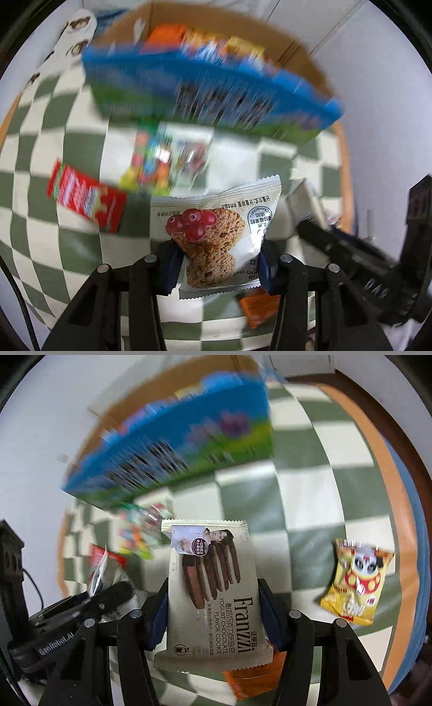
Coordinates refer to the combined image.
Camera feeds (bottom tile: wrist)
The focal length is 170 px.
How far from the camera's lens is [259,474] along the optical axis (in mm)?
216

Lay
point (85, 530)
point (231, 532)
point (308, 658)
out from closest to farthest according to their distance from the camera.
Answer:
point (308, 658) < point (231, 532) < point (85, 530)

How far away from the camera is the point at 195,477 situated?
9.86 inches

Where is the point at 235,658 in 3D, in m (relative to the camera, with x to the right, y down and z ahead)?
(0.012, 0.069, 0.077)

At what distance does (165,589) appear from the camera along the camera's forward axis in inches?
3.78

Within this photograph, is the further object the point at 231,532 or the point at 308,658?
the point at 231,532

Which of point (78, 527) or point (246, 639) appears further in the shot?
point (78, 527)

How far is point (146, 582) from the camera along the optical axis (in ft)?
0.875

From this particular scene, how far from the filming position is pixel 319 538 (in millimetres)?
181

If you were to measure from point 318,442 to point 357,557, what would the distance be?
0.564 feet

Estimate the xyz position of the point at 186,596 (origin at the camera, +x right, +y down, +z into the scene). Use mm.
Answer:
(-17, 36, 96)

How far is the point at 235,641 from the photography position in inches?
3.25

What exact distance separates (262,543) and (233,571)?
11.6cm

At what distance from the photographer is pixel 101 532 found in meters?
0.323

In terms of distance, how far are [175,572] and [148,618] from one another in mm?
38

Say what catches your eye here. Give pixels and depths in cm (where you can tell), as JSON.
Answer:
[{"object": "orange packet", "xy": [253, 682]}, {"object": "yellow panda snack bag", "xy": [357, 582]}, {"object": "beige Franzzi chocolate cookie packet", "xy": [210, 587], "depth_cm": 10.0}]

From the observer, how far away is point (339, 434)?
16.8 centimetres

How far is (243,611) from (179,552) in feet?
0.184
